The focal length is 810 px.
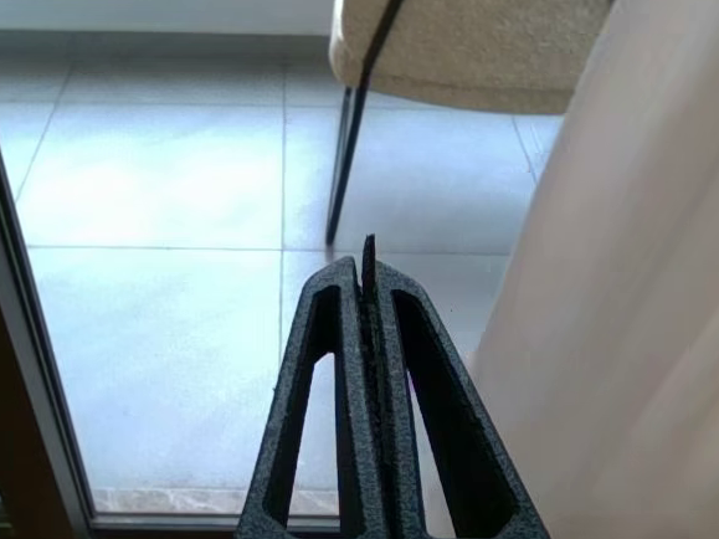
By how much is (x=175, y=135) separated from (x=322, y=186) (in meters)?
0.425

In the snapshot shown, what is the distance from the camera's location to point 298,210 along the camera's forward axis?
1874mm

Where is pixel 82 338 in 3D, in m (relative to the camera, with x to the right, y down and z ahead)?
(-0.529, 0.132, 1.497)

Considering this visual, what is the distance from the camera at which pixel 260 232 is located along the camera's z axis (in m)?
1.794

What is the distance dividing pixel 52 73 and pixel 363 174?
0.965 m

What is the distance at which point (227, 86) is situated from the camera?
2.284 metres

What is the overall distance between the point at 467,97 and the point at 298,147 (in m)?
0.655

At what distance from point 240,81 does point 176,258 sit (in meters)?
0.799

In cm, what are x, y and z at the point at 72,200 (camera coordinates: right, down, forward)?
(-66.0, -15.6, 182.3)

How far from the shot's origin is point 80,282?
161.7cm

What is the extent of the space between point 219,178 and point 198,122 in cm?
26.8

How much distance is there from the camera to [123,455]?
1.307 m

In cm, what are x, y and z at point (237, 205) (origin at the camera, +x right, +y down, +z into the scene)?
(-28.5, -14.4, 187.0)

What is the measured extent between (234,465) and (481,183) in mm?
1030

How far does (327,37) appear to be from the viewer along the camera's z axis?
2.402 meters

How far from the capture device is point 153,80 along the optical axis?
228.6cm

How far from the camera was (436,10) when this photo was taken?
1421 millimetres

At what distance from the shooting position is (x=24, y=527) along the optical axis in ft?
3.410
